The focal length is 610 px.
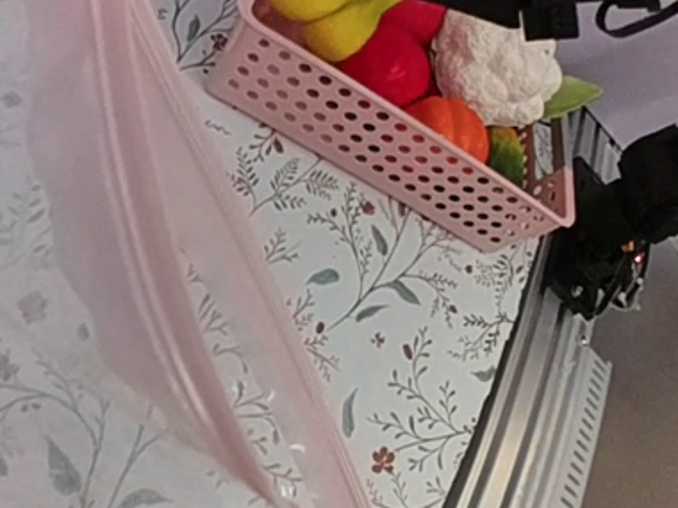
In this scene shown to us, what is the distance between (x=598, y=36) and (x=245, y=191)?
0.523 metres

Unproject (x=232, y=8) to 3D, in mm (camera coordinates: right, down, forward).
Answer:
(-83, -194, 448)

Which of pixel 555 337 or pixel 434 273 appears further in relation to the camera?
pixel 555 337

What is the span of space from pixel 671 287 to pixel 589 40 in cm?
32.2

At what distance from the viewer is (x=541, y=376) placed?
1.585ft

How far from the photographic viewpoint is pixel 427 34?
1.441 ft

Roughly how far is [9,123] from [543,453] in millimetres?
447

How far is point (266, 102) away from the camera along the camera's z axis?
0.394 metres

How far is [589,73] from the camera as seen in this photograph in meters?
0.711

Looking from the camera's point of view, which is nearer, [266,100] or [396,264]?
[266,100]

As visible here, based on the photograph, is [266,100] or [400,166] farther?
[400,166]

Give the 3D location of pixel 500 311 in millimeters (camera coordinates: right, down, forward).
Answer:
(131, 47, 483)

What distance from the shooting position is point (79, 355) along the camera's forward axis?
292 mm

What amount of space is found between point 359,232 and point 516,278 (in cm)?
16.5

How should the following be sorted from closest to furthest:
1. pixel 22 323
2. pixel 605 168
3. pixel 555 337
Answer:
pixel 22 323 < pixel 555 337 < pixel 605 168

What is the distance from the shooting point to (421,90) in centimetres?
43.1

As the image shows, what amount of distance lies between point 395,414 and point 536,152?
263mm

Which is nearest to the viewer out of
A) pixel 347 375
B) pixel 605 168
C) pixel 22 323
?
pixel 22 323

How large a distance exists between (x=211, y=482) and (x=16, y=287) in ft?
0.477

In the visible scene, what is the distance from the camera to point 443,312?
1.465 ft

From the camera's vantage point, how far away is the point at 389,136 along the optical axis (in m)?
0.400

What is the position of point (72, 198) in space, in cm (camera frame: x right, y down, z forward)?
(-15.0, -3.1, 31.9)

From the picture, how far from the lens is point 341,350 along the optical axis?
0.385 m
